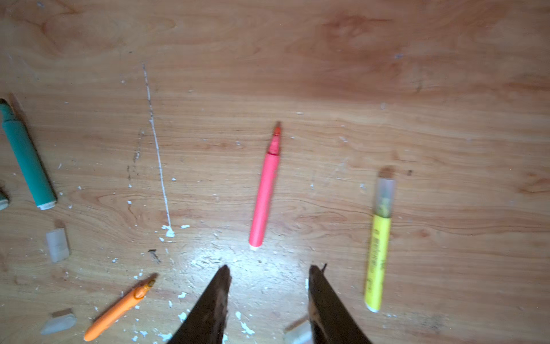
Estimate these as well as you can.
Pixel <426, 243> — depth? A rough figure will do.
20 cm.
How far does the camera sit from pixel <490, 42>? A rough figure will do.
17 cm.
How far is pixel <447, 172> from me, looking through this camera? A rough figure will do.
19 cm.
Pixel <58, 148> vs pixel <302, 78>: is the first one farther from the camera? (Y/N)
Y.
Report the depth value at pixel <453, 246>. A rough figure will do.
20 cm.
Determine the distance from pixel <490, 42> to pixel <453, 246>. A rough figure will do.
18 cm.
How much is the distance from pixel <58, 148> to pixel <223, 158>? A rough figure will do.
20 cm.
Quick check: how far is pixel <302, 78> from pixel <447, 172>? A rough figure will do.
17 cm.
